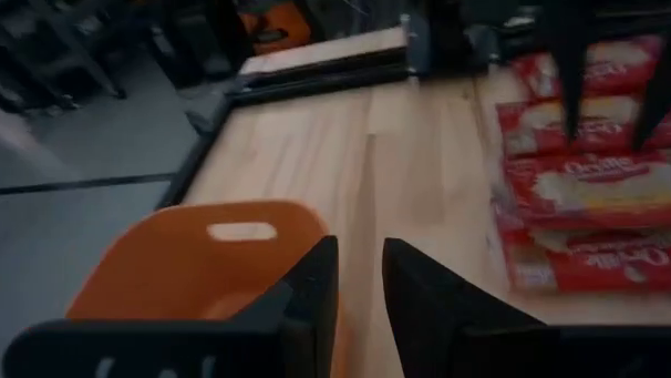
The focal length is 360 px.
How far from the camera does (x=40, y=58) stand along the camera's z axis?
293.1 centimetres

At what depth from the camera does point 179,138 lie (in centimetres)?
230.4

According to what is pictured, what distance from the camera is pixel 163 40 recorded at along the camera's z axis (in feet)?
8.27

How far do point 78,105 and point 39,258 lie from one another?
186.4 centimetres

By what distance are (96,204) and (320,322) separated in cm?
244.3

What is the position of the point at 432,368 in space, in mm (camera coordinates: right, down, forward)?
(19, 35, 69)

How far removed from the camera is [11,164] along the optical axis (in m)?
2.74

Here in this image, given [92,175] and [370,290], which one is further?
[92,175]

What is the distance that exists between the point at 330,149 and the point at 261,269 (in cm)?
20.6

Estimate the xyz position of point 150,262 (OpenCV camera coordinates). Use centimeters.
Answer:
(-15.5, 6.1, 29.5)

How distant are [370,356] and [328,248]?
22.4 cm

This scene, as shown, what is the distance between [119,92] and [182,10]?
1.02 metres

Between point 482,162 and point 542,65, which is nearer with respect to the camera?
point 482,162

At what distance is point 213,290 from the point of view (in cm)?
33.9

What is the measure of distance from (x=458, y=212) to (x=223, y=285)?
240 millimetres

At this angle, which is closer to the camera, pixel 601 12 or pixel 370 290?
pixel 601 12

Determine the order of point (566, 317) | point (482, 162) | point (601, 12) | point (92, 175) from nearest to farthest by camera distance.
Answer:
point (601, 12), point (566, 317), point (482, 162), point (92, 175)

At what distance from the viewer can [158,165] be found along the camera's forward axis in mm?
2154

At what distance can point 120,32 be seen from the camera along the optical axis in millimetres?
3222

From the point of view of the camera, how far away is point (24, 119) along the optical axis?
10.907 ft

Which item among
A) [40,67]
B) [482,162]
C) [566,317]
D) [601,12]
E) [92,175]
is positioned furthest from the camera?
[40,67]

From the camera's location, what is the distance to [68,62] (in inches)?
113.60

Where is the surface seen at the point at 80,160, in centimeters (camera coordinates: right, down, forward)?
(-178.9, -20.2, 247.6)
